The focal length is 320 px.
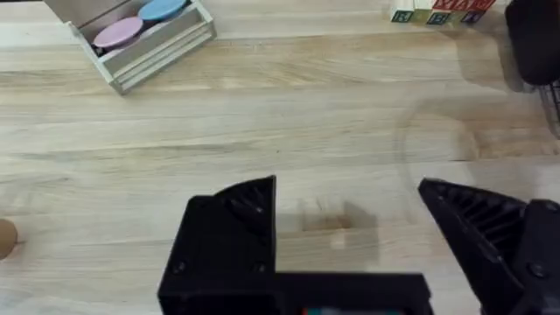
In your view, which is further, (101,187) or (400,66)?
(400,66)

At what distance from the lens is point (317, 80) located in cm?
52.4

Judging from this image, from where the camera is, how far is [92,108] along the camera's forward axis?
50.7cm

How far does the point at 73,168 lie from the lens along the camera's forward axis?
0.48 metres

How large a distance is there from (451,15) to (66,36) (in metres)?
0.66

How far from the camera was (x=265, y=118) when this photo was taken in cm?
50.5

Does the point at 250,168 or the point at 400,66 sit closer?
the point at 250,168

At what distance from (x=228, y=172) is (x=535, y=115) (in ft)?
1.62

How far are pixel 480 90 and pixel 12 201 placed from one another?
743 millimetres

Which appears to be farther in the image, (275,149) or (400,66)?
(400,66)

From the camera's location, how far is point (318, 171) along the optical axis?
0.48m

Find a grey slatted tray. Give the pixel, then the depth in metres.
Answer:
[143, 39], 0.494 metres

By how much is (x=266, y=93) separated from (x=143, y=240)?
0.948ft

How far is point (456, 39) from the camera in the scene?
21.55 inches

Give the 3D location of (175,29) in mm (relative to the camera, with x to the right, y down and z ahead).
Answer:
(-164, -211, 511)

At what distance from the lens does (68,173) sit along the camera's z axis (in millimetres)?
478

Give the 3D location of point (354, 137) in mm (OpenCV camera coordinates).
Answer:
(120, -36, 496)

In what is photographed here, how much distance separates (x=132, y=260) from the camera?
446 millimetres
